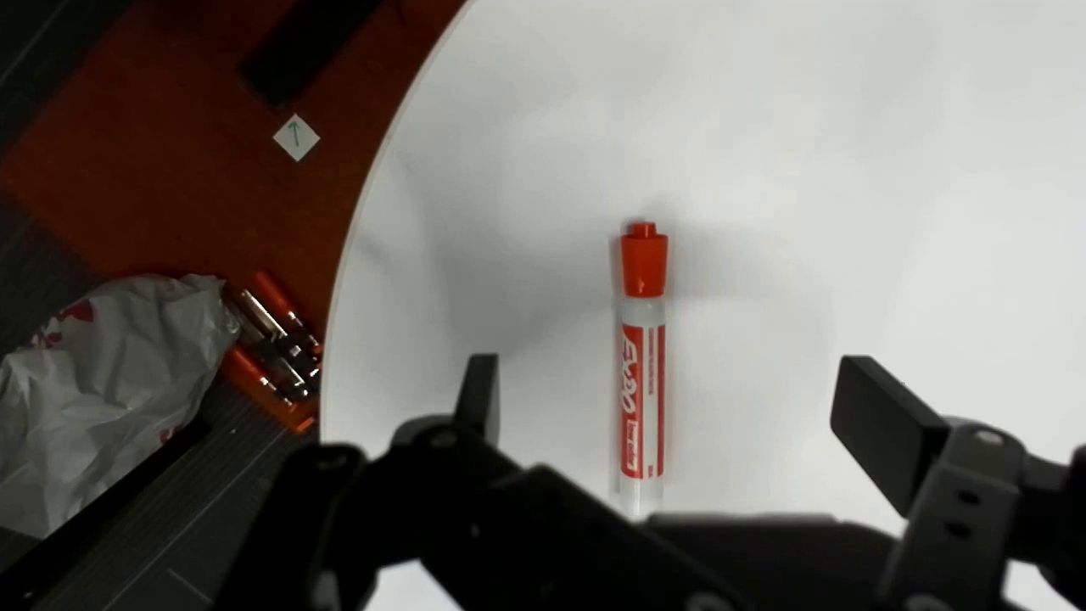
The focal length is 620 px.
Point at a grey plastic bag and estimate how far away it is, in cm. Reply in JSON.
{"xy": [109, 383], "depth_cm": 76.2}
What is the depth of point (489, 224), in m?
0.24
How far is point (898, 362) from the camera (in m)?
0.26
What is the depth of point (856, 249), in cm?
24.7
